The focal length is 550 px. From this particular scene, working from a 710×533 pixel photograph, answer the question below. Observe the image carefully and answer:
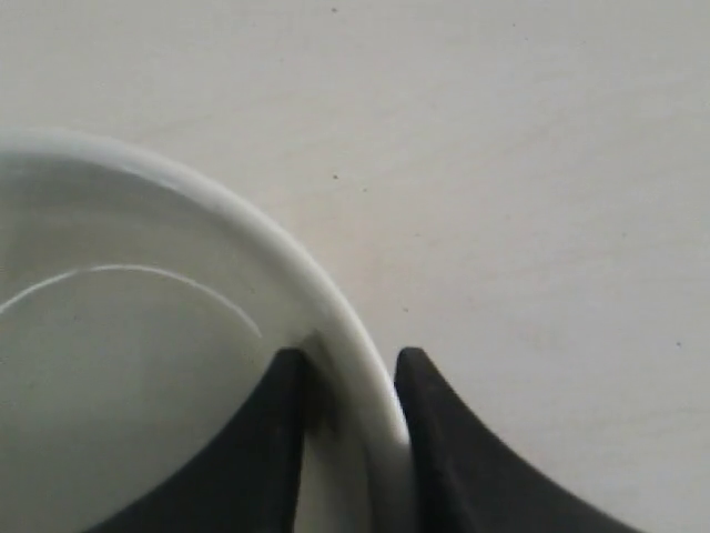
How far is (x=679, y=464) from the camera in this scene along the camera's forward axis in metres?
0.143

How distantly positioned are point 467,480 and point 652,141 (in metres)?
0.105

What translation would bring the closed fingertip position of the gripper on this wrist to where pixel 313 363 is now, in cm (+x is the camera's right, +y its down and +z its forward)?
(-0.8, -0.6, -0.3)

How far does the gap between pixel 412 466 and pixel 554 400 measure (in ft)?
0.224

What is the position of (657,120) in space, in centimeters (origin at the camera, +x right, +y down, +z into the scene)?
(7.5, -3.0, 13.7)

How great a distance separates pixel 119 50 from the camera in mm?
132

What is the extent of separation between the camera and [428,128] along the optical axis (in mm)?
135

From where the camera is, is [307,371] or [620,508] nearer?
[307,371]

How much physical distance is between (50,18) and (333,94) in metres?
0.069

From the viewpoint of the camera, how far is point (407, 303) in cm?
13.8

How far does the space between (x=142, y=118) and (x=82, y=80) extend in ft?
0.054

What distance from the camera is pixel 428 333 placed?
5.47 inches

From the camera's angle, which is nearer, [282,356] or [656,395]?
[282,356]

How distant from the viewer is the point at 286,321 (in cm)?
12.2

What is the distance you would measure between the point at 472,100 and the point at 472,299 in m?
0.049

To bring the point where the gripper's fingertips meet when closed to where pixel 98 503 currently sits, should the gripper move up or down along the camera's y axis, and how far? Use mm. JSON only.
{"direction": "down", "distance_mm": 29}

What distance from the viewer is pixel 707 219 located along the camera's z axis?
5.46 inches

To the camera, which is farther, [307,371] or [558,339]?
[558,339]

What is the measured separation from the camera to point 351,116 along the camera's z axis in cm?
13.4

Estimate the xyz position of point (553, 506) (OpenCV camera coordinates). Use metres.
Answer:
(0.023, 0.031, 0.064)

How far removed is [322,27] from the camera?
0.436ft

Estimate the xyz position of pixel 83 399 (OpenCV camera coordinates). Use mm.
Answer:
(-62, 36, 127)

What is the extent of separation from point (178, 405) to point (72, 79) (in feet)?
0.267

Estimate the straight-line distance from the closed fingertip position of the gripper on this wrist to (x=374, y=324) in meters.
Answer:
0.022

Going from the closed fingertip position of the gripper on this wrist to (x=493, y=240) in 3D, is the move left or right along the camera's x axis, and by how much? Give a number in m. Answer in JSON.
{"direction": "right", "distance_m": 0.036}
